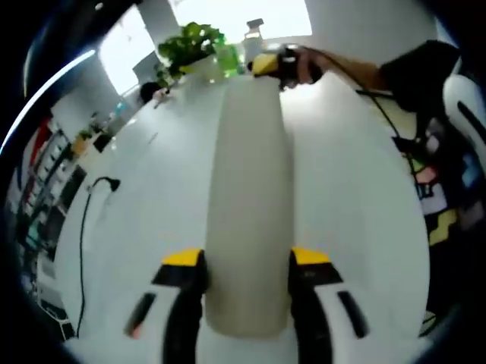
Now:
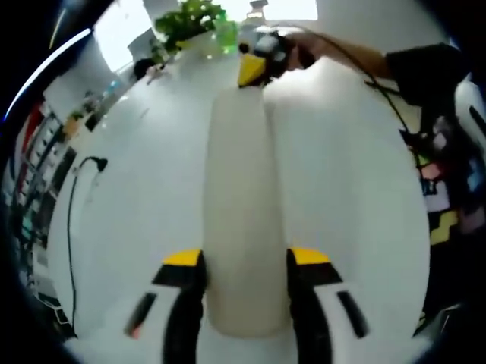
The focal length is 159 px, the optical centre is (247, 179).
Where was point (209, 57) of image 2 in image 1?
[211, 81]
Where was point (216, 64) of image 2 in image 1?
[218, 88]
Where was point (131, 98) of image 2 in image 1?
[139, 122]
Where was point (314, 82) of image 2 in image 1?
[313, 101]
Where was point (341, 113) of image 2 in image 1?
[340, 128]
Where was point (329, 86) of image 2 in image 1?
[327, 103]
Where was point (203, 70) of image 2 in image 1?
[206, 94]
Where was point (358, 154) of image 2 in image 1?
[358, 165]
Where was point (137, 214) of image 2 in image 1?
[148, 232]
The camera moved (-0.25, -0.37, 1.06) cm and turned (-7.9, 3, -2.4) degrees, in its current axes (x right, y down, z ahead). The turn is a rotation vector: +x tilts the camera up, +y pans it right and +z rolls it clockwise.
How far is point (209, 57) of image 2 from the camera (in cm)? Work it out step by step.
Match in image 1: (211, 81)
Lens distortion: too large to triangulate
Depth by eye ~ 53.7 cm
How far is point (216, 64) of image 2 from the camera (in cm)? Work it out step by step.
Match in image 1: (218, 88)
Lens distortion: too large to triangulate
Depth by eye ~ 43.2 cm
